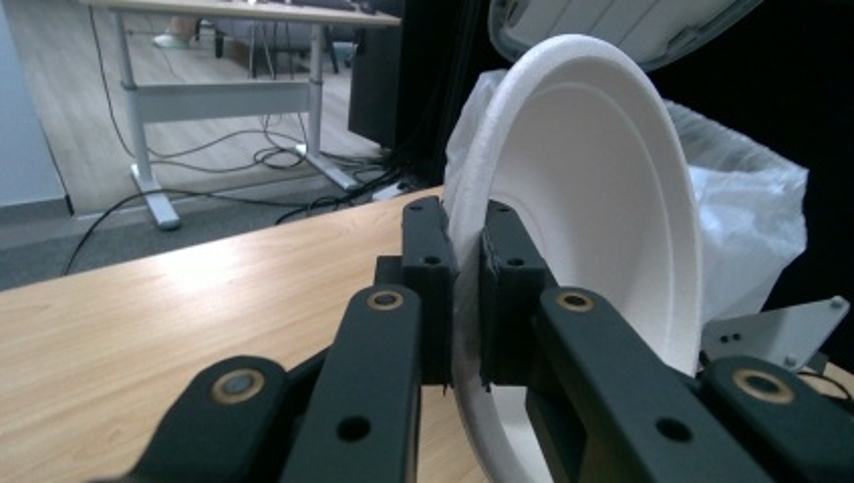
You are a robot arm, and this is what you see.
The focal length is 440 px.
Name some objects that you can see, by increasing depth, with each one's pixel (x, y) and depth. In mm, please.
1. white standing desk: [150, 103]; 1648 mm
2. black cable: [367, 188]; 2048 mm
3. black cable: [260, 157]; 2155 mm
4. black cable: [403, 155]; 2178 mm
5. black cable: [373, 159]; 2361 mm

